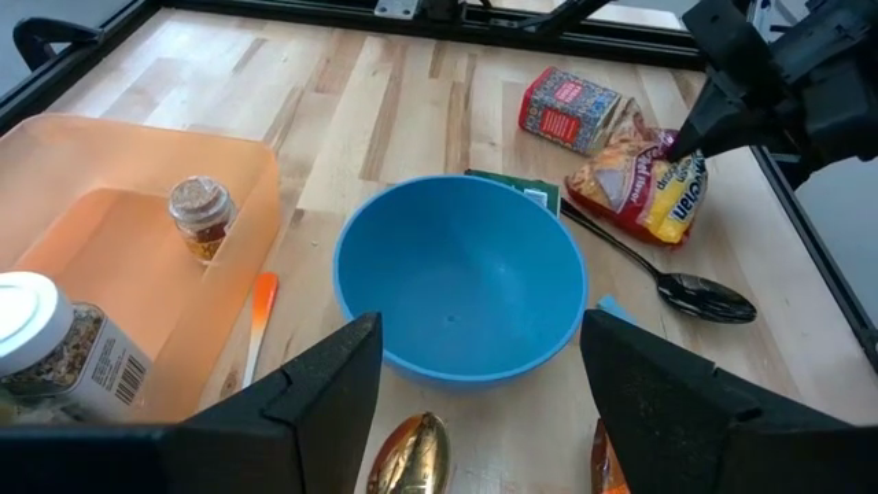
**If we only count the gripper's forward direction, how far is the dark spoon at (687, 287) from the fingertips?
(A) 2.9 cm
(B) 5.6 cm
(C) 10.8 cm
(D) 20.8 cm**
(D) 20.8 cm

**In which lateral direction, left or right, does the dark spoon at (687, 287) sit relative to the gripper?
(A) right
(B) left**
(A) right

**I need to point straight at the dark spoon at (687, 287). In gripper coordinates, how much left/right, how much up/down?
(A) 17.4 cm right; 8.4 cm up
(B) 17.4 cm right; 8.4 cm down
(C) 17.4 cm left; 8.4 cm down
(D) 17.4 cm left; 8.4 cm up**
(B) 17.4 cm right; 8.4 cm down

